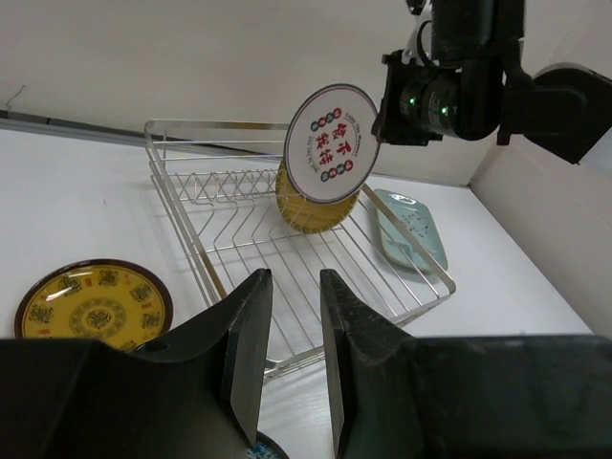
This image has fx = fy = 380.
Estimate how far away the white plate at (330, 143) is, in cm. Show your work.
Physical size ≈ 16.7 cm
Edges: (328, 86), (334, 202)
Size in pixels = sqrt((334 - 328)^2 + (202 - 86)^2) = 116 px
Depth = focal length * physical size / size in pixels = 380 * 16.7 / 116 = 54.7 cm
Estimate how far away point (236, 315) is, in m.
0.10
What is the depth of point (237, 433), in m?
0.08
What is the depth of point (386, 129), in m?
0.41
